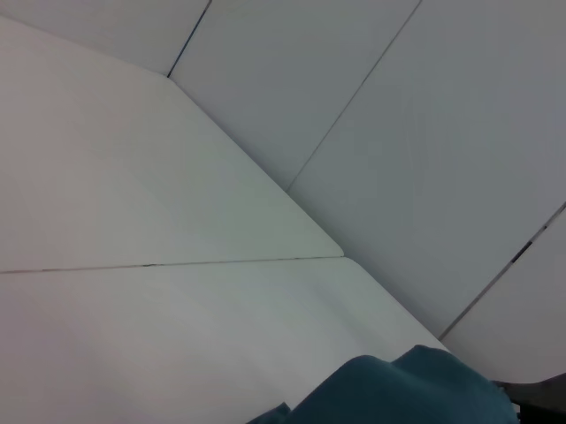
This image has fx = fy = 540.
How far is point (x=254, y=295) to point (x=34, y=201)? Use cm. approx 25.2 cm
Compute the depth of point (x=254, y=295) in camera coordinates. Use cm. That's 61.9 cm.
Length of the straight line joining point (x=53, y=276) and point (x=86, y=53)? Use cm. About 66.4 cm.
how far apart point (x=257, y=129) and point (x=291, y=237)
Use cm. It's about 32.5 cm.
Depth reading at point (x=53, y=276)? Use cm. 44.7 cm, roughly.
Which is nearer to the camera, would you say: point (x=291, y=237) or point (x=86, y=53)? Should be point (x=291, y=237).
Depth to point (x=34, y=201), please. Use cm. Its depth is about 51.7 cm.
